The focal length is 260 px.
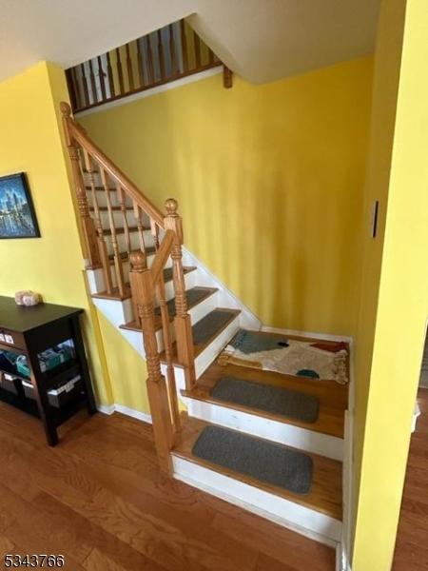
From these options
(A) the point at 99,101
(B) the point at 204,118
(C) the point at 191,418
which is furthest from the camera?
(A) the point at 99,101

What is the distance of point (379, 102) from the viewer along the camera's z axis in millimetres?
968

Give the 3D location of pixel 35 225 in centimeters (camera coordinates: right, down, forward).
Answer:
(-121, -41, 180)

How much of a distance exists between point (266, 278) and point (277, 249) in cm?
26

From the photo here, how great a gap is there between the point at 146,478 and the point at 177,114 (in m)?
2.61

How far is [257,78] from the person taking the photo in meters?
1.81

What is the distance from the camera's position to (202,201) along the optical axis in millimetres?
2344

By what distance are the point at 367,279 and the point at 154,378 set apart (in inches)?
41.6

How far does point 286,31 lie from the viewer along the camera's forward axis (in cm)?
132

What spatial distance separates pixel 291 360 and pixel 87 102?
306cm

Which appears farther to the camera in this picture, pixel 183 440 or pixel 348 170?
pixel 348 170

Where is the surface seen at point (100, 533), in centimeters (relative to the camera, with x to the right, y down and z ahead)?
(-53, 116, 124)

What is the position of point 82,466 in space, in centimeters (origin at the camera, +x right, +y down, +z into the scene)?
(-79, 109, 159)

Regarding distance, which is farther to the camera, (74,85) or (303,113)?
(74,85)

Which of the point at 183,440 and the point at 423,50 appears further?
the point at 183,440

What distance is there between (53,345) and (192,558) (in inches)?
53.6

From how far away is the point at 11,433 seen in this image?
1.88m

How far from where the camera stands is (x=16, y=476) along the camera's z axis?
155cm

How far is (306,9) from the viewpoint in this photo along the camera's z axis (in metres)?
1.17

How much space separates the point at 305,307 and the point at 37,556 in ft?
6.97

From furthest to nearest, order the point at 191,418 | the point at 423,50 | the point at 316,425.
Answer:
1. the point at 191,418
2. the point at 316,425
3. the point at 423,50

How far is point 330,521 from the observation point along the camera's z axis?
3.68ft

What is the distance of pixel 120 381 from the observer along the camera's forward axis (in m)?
1.97
